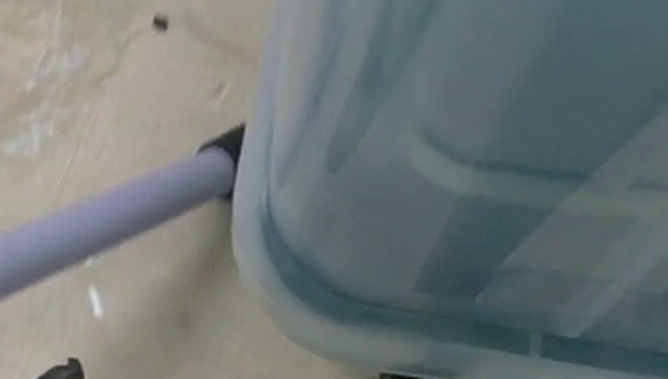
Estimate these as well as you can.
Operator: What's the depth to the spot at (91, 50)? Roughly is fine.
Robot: around 27cm
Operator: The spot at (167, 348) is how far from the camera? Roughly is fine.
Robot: around 23cm
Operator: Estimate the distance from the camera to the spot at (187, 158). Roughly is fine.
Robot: around 25cm
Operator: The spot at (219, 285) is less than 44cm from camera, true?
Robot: yes
